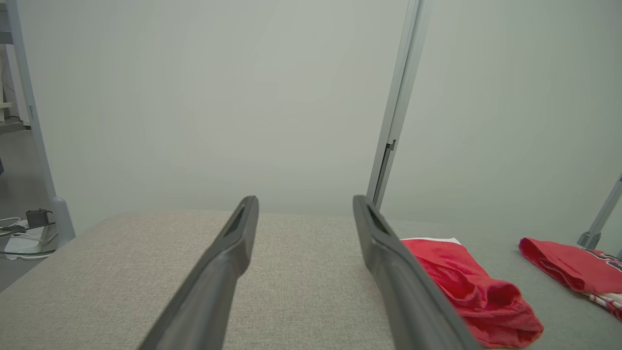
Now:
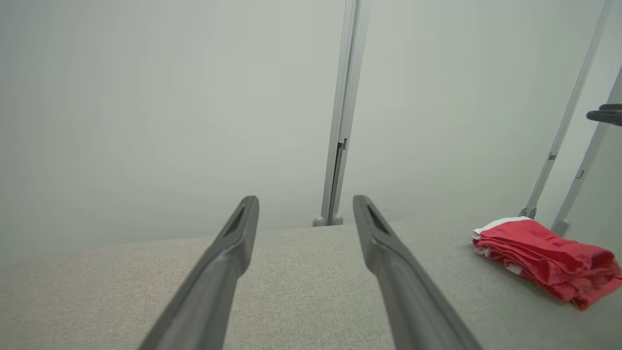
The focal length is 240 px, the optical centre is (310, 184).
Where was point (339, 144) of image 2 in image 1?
[387, 144]
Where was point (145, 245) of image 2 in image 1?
[216, 212]
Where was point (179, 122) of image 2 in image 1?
[248, 114]
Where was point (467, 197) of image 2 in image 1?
[521, 211]
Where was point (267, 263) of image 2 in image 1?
[316, 237]
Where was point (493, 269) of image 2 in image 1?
[534, 274]
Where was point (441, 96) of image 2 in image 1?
[499, 103]
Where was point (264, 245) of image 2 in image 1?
[313, 223]
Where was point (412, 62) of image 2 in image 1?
[470, 68]
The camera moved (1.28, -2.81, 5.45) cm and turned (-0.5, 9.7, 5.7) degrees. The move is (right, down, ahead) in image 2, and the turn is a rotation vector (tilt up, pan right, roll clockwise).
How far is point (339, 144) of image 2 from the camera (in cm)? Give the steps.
Same point in image 1: (387, 144)
Lens distortion: small
With the camera's turn undone = (387, 144) rotated by (0.5, -9.7, -5.7) degrees = (340, 138)
Shift in y = 138 − 144 = -6 px, too small to triangulate
Estimated depth ≈ 73.8 cm
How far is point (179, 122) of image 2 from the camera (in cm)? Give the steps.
Same point in image 1: (248, 114)
Lens distortion: small
With the camera's turn undone = (248, 114) rotated by (0.5, -9.7, -5.7) degrees = (195, 116)
Shift in x = 195 − 179 = 16 px
Pixels from centre = 195 − 310 = -115 px
Depth = (focal length × move right − pixels from centre × move ahead) ÷ shift = (240 × 1.28 − (-115) × 5.45) ÷ 16 = (307.2 − (-626.75)) ÷ 16 = 933.95 ÷ 16 = 58.4 cm
